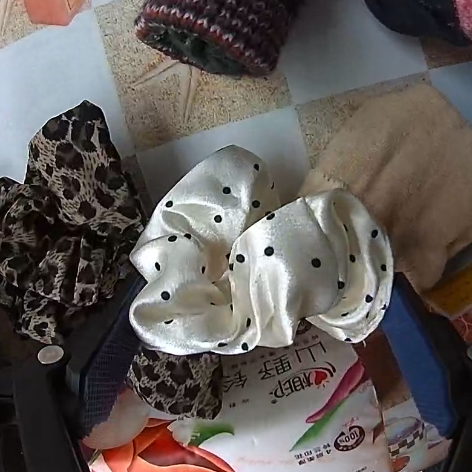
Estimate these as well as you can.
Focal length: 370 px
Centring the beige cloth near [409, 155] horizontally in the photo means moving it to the left.
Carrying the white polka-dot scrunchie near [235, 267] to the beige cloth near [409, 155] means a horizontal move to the right in the frame.
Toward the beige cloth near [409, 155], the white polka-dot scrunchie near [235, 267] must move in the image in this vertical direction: up.
